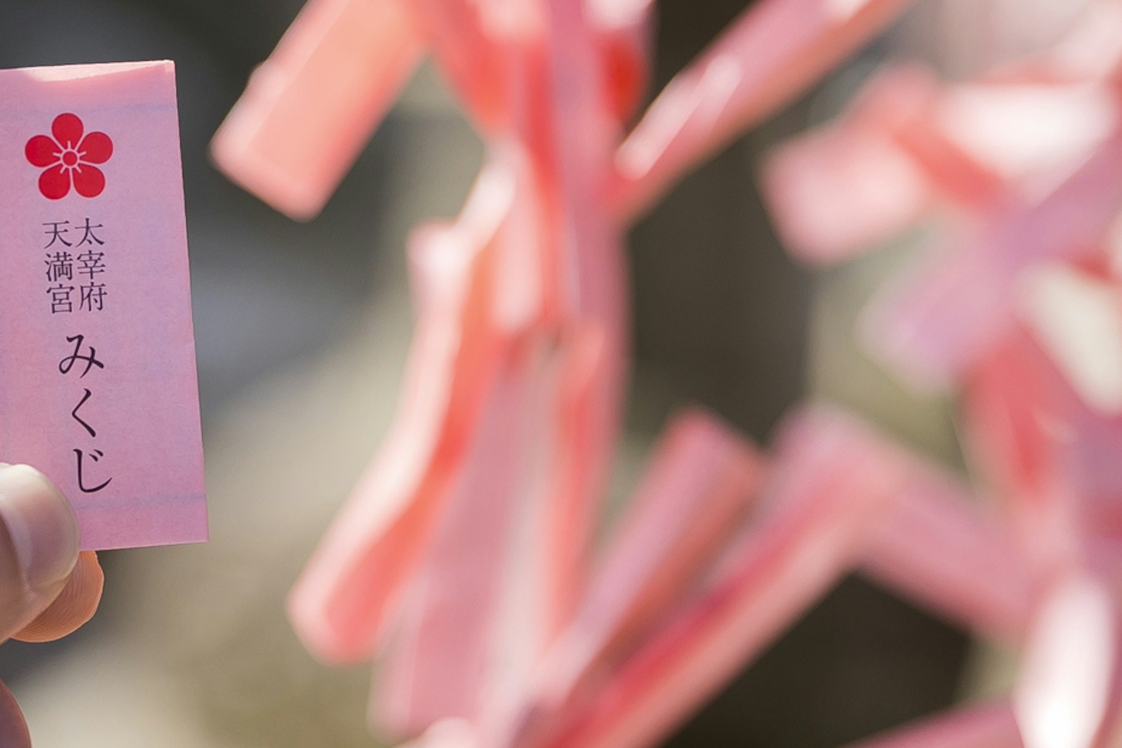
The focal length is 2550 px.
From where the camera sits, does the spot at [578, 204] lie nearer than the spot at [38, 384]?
no
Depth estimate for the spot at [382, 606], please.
503 mm
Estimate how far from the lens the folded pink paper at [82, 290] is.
362 mm
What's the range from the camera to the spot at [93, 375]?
363 mm
